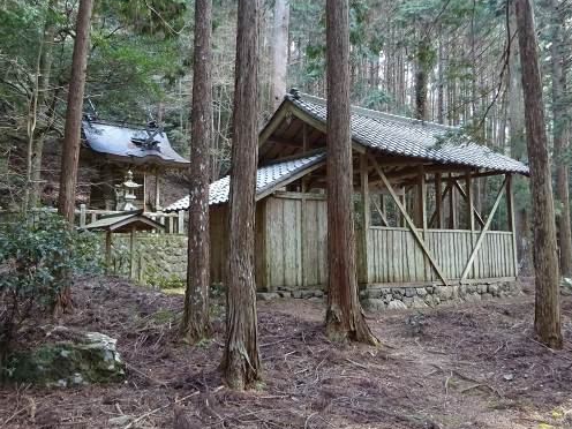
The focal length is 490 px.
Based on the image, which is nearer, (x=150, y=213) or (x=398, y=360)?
(x=398, y=360)

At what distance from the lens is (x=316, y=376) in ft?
18.7

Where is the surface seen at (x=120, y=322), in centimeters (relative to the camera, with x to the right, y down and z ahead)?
(-255, 165, 772)

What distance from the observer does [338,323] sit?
22.9 feet

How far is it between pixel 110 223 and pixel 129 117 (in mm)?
11055

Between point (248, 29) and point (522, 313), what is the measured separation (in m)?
8.46

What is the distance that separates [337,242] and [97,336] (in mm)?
3323

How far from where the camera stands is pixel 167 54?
14625 mm

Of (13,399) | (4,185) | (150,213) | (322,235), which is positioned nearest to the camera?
(13,399)

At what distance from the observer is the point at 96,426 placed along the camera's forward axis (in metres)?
3.71

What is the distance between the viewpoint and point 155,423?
3859 millimetres

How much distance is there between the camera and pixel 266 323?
7963 millimetres

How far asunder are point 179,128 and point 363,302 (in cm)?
1759

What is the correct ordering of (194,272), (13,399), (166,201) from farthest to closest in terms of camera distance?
(166,201), (194,272), (13,399)

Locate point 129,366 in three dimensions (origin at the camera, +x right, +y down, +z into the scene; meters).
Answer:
(-1.68, 1.63, 5.42)

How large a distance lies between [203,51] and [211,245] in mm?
6127

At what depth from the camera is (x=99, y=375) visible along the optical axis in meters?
4.93

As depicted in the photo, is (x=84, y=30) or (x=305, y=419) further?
(x=84, y=30)

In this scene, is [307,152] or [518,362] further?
[307,152]

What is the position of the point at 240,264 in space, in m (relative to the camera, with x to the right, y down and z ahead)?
(-0.46, 0.51, 5.05)

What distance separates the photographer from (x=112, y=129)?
762 inches

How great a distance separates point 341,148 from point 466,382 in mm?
3456

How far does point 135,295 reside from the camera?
9.64 metres
